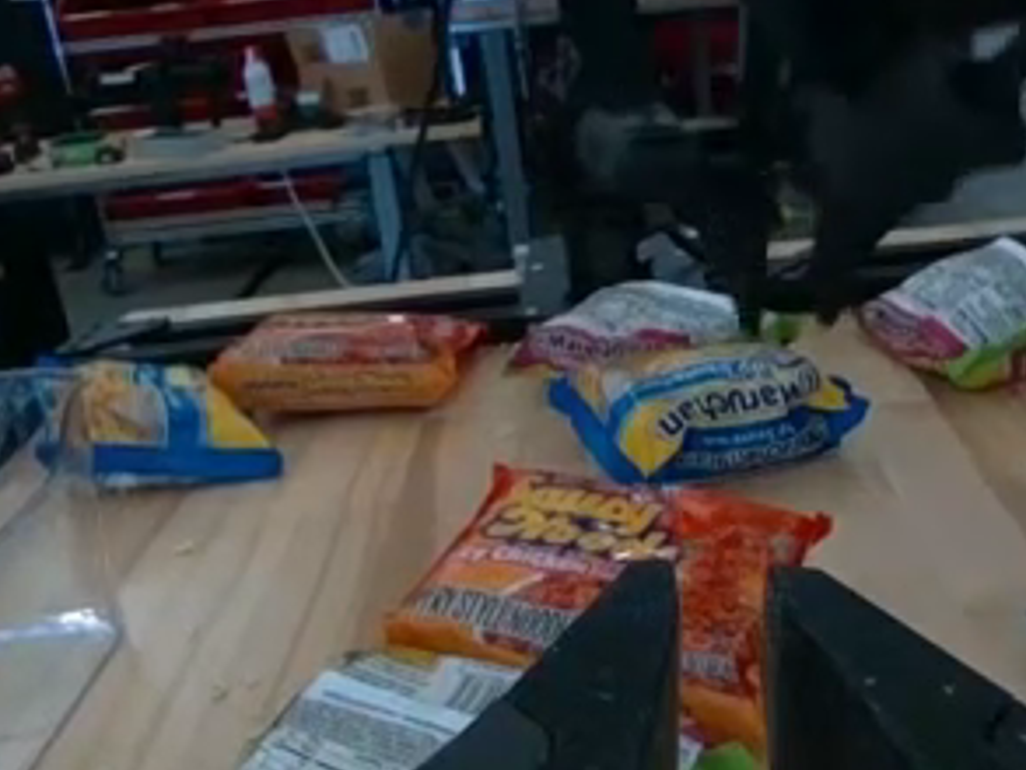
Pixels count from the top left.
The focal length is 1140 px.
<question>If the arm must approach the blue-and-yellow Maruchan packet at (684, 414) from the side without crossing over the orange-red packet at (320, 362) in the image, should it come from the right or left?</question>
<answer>Right.</answer>
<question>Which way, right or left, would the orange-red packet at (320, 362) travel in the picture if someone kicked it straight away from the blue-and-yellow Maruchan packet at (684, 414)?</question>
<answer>Left.</answer>
